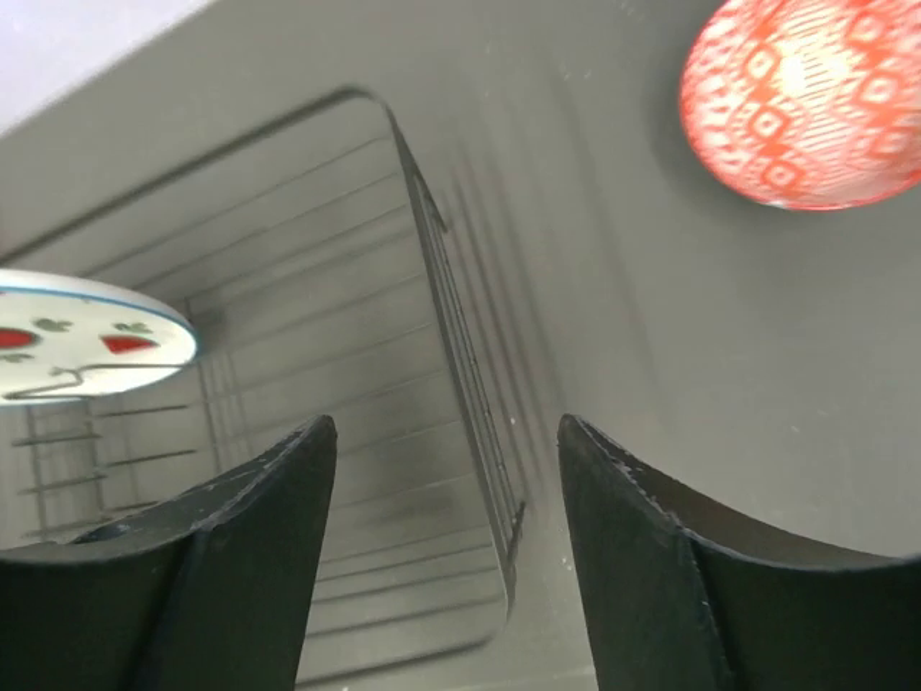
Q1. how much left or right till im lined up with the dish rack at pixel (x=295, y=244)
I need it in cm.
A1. Left 11.0 centimeters

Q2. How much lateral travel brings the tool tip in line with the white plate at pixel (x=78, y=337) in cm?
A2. Left 21.8 centimeters

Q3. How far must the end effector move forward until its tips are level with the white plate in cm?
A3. Roughly 13.5 centimeters

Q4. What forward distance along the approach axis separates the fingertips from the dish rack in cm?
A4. Roughly 22.8 centimeters

